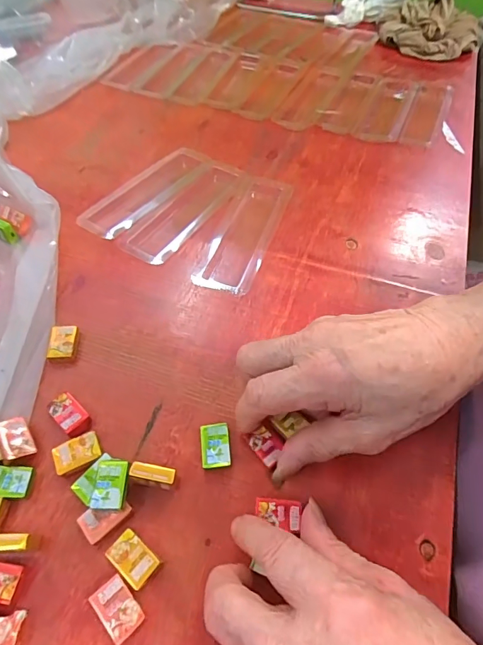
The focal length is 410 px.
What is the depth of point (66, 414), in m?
0.250
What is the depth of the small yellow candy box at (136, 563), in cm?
21.0
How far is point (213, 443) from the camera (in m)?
0.239
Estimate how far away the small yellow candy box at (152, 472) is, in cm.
23.0
